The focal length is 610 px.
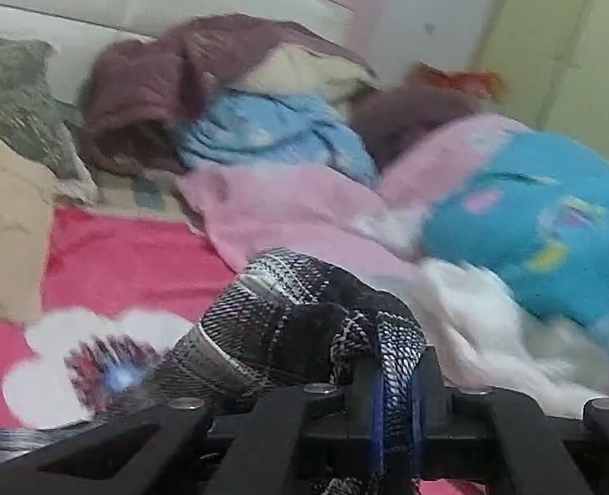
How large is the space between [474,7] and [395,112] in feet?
3.317

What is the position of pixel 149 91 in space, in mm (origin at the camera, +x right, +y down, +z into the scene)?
(-244, -236, 912)

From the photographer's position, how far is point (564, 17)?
6.150ft

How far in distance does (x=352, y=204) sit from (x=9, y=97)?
0.576 meters

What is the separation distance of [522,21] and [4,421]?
2084 millimetres

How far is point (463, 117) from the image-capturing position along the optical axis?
48.99 inches

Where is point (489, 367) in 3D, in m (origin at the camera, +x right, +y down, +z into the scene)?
(0.183, 0.123, 0.593)

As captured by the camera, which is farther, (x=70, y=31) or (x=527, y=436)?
(x=70, y=31)

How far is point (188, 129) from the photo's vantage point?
3.411 feet

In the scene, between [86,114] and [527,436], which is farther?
[86,114]

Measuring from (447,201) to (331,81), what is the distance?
1.483 feet

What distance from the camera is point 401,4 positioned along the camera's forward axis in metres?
1.742

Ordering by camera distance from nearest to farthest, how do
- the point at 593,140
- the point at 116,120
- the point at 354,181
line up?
the point at 116,120 < the point at 354,181 < the point at 593,140

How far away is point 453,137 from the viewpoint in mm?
1162

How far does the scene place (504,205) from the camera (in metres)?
0.885

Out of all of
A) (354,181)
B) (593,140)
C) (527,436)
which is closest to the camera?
(527,436)

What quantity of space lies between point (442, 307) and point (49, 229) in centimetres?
46.1

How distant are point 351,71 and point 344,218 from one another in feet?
1.731

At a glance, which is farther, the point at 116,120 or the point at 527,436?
the point at 116,120

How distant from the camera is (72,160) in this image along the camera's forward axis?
842 millimetres

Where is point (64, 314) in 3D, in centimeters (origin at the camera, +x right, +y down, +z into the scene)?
(-25.5, 7.2, 61.6)

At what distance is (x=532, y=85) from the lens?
6.491ft

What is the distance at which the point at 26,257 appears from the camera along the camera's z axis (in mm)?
623
